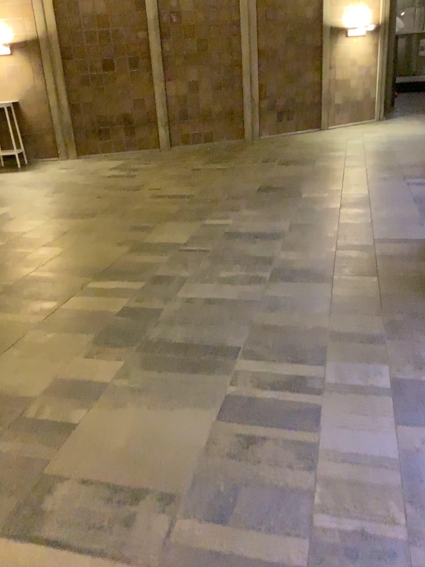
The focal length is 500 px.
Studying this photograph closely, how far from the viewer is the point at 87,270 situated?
13.4 ft

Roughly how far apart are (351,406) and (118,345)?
4.44ft

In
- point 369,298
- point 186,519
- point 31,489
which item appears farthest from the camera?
point 369,298

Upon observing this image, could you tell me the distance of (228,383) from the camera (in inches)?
98.2

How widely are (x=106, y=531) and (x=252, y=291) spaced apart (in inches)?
80.6

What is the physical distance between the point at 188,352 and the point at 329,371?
0.77 metres

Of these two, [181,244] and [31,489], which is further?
[181,244]

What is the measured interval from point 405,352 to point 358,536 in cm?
124

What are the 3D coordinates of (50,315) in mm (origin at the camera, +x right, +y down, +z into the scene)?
(-1084, 212, 3340)

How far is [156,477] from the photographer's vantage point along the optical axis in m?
1.93

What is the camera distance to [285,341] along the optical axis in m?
2.84

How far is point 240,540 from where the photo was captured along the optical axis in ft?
5.41

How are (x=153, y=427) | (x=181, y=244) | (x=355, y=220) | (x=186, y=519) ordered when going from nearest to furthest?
(x=186, y=519) < (x=153, y=427) < (x=181, y=244) < (x=355, y=220)

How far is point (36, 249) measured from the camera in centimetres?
468

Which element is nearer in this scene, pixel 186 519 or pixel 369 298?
pixel 186 519

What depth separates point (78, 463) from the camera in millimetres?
2026

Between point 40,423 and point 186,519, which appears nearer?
point 186,519

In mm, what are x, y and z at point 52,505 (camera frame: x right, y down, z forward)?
(-581, 807, 1831)

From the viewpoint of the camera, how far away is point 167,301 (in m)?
3.44

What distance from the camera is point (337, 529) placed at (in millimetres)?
1671

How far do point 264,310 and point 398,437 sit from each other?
4.30ft

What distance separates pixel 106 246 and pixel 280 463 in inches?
122

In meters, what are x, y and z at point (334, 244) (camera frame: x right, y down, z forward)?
(1.04, -0.33, 4.26)
